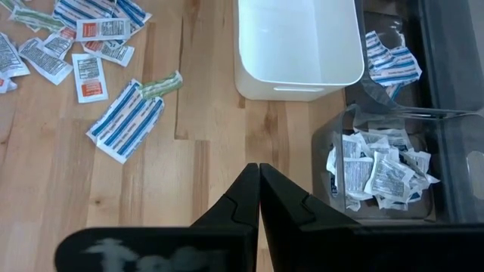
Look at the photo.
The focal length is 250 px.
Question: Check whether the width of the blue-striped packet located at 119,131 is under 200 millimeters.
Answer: Yes.

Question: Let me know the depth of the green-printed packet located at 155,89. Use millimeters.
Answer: 304 millimeters.

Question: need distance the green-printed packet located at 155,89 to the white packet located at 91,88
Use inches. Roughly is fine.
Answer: 3 inches.

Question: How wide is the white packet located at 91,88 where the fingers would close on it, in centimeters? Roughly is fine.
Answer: 3 centimeters.

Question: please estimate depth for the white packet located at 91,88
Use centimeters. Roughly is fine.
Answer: 29 centimeters.

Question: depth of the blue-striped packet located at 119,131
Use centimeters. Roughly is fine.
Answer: 29 centimeters.

